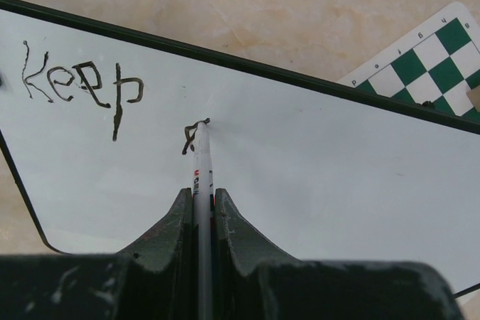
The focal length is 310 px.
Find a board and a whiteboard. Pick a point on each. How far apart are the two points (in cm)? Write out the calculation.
Board: at (441, 60), depth ≈ 40.4 cm
Whiteboard: at (362, 183), depth ≈ 20.0 cm
Offset in the image plane ≈ 24.9 cm
Depth offset = 40.4 - 20.0 = 20.4 cm
Distance = sqrt(offset in the image plane^2 + depth offset^2) = sqrt(24.9^2 + 20.4^2) = 32.2 cm
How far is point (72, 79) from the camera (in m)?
0.17
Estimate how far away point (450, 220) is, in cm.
21.4
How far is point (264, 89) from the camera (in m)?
0.16
